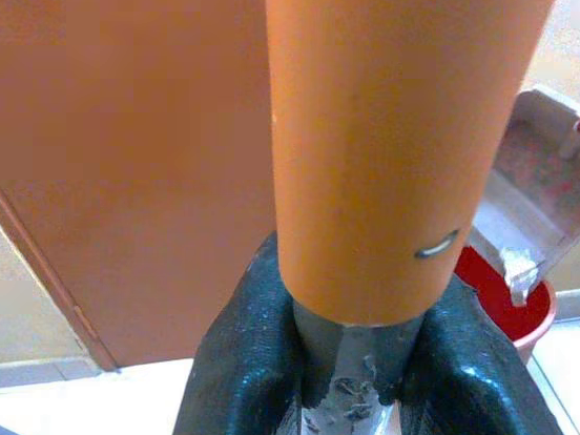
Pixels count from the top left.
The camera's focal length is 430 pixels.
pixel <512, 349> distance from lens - 6 centimeters
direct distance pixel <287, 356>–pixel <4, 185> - 89 centimeters
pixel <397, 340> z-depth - 6 centimeters
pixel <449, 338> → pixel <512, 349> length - 1 centimeter
